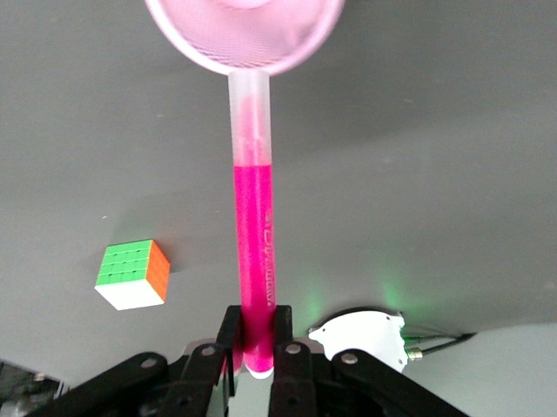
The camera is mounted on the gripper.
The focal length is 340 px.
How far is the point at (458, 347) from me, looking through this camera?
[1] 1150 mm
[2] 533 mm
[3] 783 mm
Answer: 3
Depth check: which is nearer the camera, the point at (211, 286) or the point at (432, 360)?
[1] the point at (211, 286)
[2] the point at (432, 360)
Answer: 1
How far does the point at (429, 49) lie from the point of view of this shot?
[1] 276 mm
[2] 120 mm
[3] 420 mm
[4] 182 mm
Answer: 1
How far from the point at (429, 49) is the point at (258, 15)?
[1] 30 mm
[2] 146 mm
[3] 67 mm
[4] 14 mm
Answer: 2
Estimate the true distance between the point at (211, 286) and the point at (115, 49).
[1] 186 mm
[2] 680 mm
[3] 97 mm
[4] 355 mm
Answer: 4
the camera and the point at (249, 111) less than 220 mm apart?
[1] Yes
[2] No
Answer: 1
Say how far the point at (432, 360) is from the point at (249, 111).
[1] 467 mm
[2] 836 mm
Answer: 2
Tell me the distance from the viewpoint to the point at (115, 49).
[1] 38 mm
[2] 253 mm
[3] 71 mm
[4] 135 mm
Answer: 2
